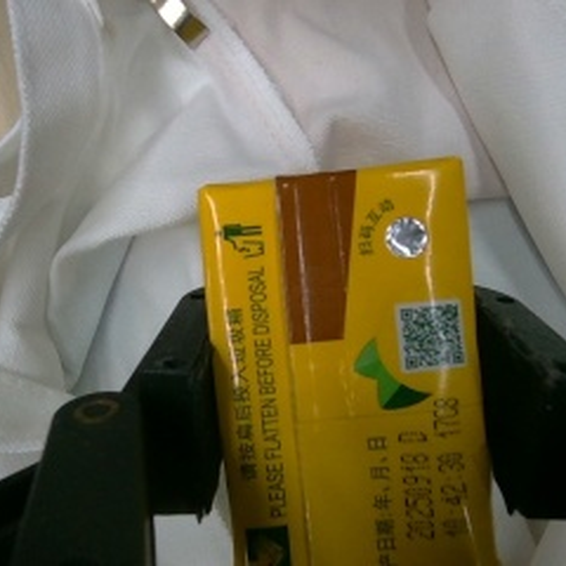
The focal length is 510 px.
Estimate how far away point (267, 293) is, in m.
0.07
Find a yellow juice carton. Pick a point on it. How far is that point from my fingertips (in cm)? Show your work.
Where the fingertips would meet: pixel (334, 312), depth: about 11.2 cm
Yellow juice carton: pixel (340, 307), depth: about 7.0 cm
Ahead = object depth - fingertip depth = 7.0 - 11.2 = -4.2 cm
Right of the fingertips: about -0.2 cm
Down from the fingertips: about -0.3 cm
Straight-line distance = sqrt(ahead^2 + right^2 + down^2) = sqrt((-4.2)^2 + (-0.2)^2 + (-0.3)^2) = 4.2 cm
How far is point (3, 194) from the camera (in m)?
0.13
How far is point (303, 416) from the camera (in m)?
0.07
